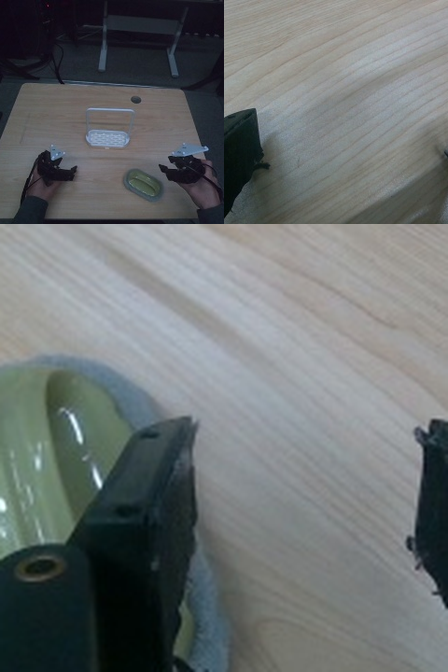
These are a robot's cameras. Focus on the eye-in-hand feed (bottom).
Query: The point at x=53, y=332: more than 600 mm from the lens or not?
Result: no
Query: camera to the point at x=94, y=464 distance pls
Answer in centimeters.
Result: Its depth is about 18.9 cm.
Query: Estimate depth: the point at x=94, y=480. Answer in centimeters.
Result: Roughly 18.6 cm from the viewpoint.
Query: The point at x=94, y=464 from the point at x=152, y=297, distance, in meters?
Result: My estimate is 0.091 m.
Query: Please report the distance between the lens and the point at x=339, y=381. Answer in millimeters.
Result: I'd estimate 237 mm.
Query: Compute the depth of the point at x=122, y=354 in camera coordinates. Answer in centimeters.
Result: Maybe 23.9 cm.
